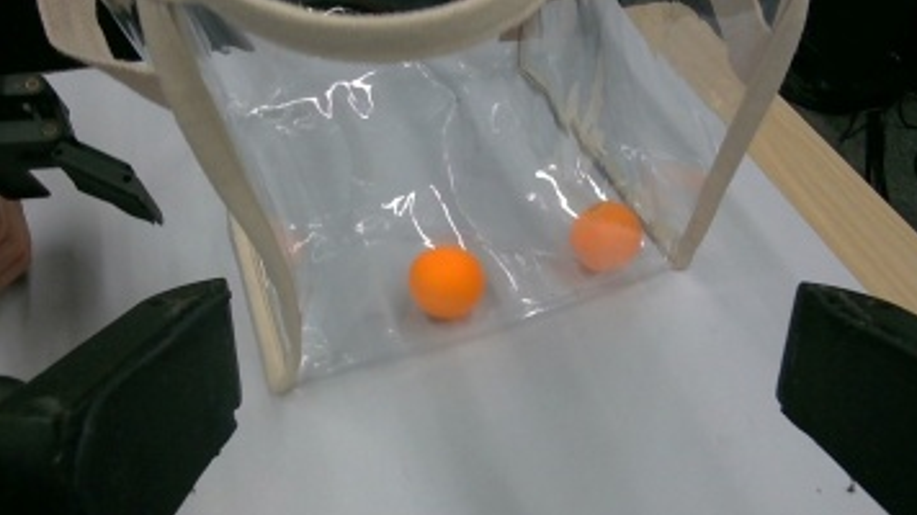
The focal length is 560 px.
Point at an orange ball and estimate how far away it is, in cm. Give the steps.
Pixel: (446, 271)
Opposite edges: (410, 283), (482, 283)
Size in the image = 482 - 410 = 72 px
Real size ≈ 3.7 cm
Distance from the camera = focal length × real size / size in the image = 560 × 3.7 / 72 = 28.8 cm
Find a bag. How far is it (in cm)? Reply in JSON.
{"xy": [470, 119], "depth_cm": 39.4}
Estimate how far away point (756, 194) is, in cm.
37.7
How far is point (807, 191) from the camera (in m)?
0.407
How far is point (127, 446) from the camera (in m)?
0.060
